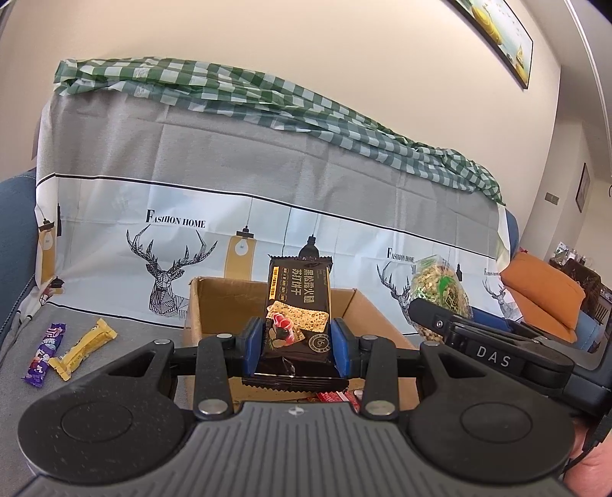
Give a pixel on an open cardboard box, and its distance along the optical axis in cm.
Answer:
[226, 302], 39.8 cm

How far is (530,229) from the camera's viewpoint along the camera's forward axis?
1.56 metres

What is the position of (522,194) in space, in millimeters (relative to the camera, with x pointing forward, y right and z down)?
(1335, 1400, -381)

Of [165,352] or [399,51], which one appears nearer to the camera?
[165,352]

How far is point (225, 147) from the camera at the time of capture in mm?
550

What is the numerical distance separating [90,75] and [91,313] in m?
0.45

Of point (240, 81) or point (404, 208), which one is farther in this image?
point (404, 208)

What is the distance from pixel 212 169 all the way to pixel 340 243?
353 mm

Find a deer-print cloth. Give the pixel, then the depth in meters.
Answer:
[268,214], 0.614 meters

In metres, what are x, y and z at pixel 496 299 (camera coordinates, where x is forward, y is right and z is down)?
(0.974, 0.834, 0.184)

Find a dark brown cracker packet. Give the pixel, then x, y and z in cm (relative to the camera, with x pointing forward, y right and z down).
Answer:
(299, 306), at (14.6, 0.1, 2.6)

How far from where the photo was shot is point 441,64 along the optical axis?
80.9cm

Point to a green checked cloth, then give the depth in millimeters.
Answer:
(230, 88), 498 millimeters

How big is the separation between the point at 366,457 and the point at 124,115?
0.62m

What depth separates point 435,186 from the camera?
2.733ft

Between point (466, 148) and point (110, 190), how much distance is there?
126.0cm

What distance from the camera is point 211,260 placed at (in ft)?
1.85

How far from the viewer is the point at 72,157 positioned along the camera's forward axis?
1.325 feet

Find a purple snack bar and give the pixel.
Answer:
(44, 354)

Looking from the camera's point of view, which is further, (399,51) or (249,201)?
(399,51)

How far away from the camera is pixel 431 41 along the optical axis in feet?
2.48

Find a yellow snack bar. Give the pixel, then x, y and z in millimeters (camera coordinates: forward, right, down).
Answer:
(86, 348), at (297, -291, 128)

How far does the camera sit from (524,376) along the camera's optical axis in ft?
0.34
